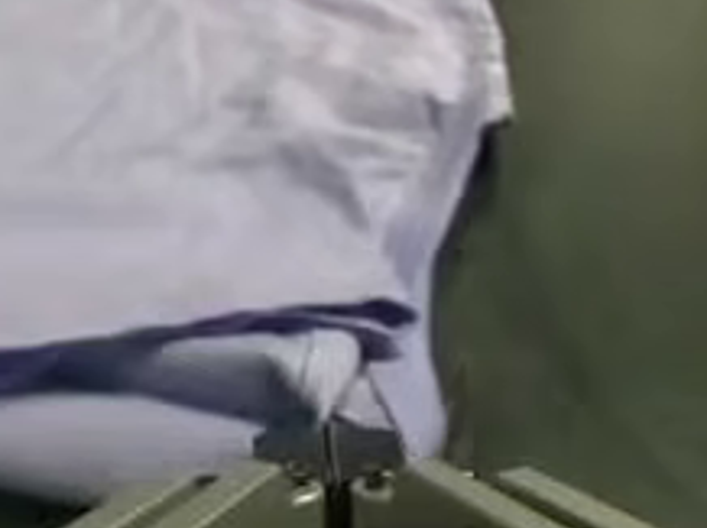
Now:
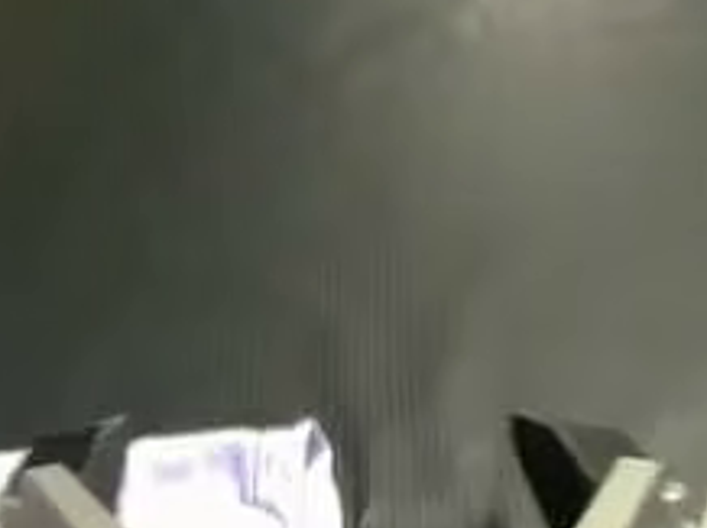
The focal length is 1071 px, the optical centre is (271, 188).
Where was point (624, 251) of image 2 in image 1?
[695, 131]
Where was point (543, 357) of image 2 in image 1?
[616, 194]
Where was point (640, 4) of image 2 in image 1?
out of view
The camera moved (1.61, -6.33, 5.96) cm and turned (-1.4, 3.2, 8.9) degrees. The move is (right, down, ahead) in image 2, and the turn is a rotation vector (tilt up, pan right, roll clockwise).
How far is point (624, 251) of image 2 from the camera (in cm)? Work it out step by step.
Same point in image 1: (695, 131)
Lens distortion: small
With the camera's turn undone = (695, 131) rotated by (1.4, -3.2, -8.9) degrees = (613, 47)
Shift in y = 47 - 251 = -204 px
Pixels from centre = 47 - 188 = -141 px
Depth = (focal length · move down - pixels from centre · move ahead) / shift = (1071 · (-6.33) - (-141) · 5.96) / (-204) = (-6779.43 - (-840.36)) / (-204) = -5939.07 / (-204) = 29.1 cm
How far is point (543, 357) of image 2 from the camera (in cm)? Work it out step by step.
Same point in image 1: (616, 194)
Lens distortion: small
With the camera's turn undone = (616, 194) rotated by (1.4, -3.2, -8.9) degrees = (546, 120)
Shift in y = 120 - 357 = -237 px
Pixels from centre = 120 - 188 = -68 px
Depth = (focal length · move down - pixels from centre · move ahead) / shift = (1071 · (-6.33) - (-68) · 5.96) / (-237) = (-6779.43 - (-405.28)) / (-237) = -6374.15 / (-237) = 26.9 cm
